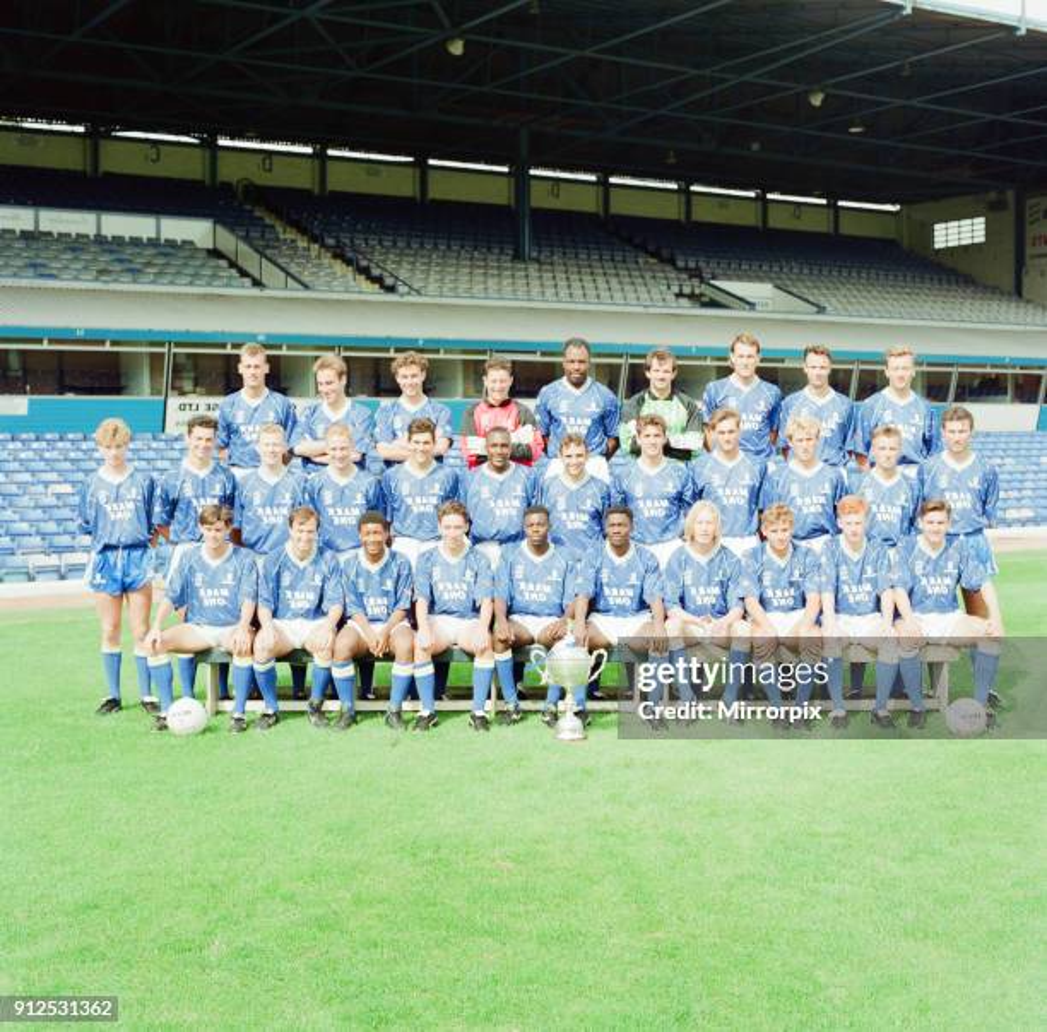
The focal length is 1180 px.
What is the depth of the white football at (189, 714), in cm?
688.3
